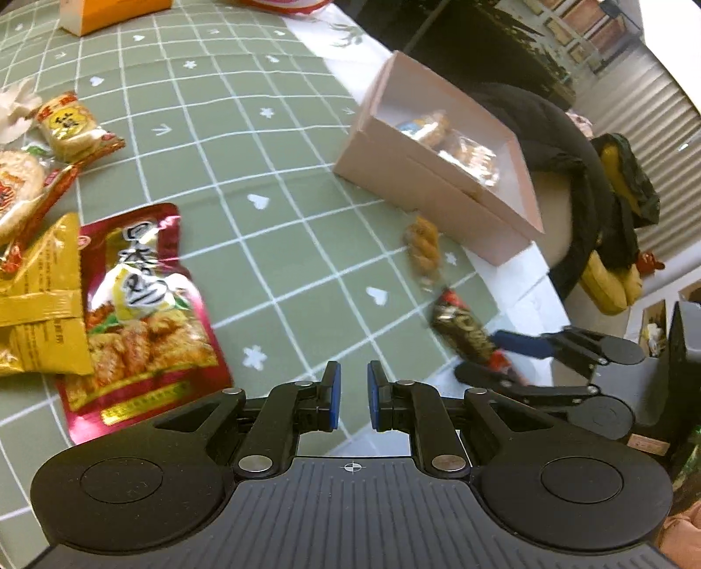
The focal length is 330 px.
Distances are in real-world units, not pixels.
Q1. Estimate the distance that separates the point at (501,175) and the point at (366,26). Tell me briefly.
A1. I get 219.8 centimetres.

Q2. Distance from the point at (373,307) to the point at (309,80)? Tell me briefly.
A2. Around 27.3 centimetres, point to point.

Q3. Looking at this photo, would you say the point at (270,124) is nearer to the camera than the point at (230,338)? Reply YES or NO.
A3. NO

